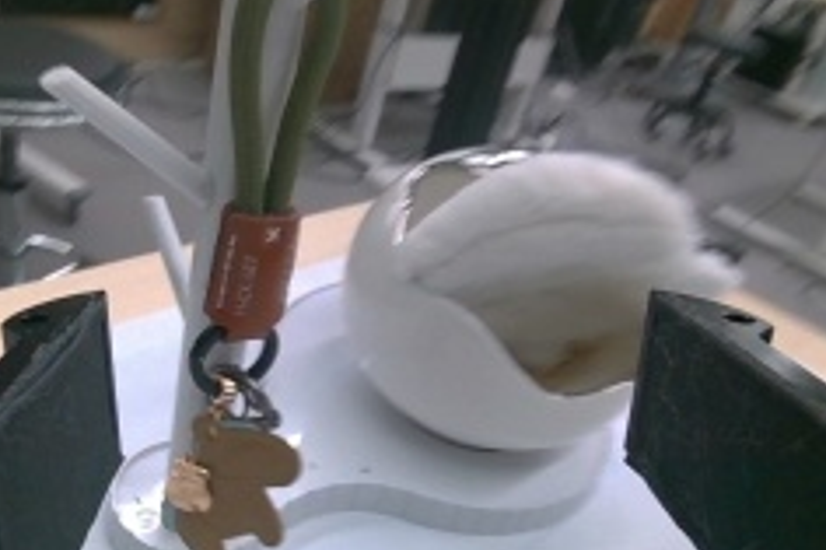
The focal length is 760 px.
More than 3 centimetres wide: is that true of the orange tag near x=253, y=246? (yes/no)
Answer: no
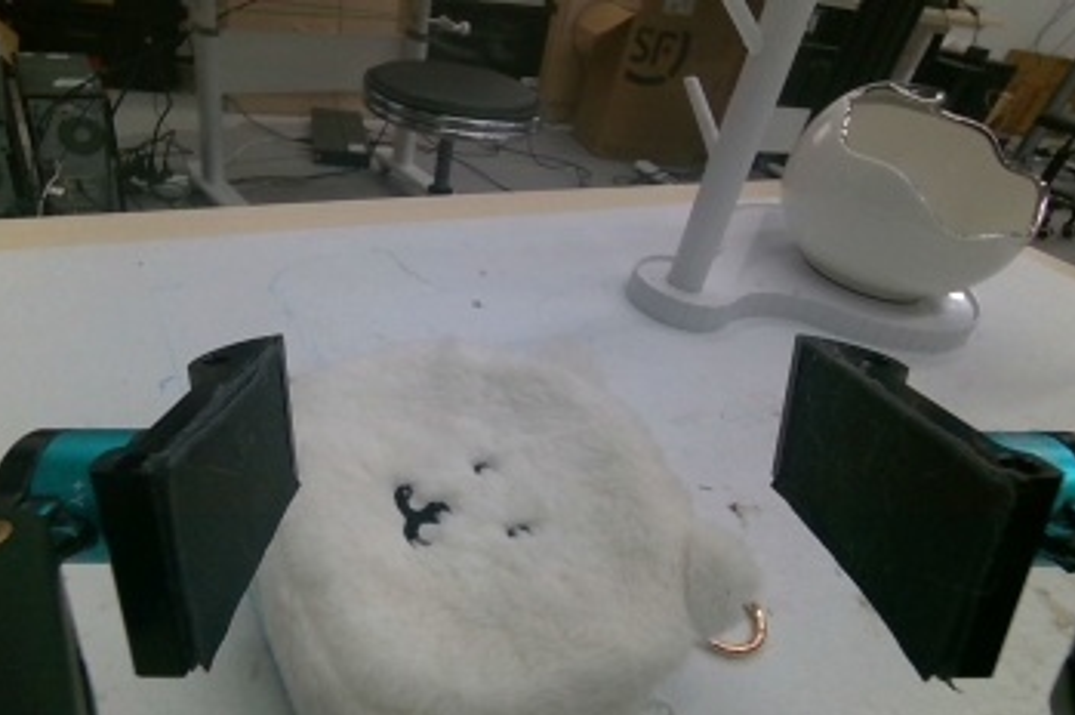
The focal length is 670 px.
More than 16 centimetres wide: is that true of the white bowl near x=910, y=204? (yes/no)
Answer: no
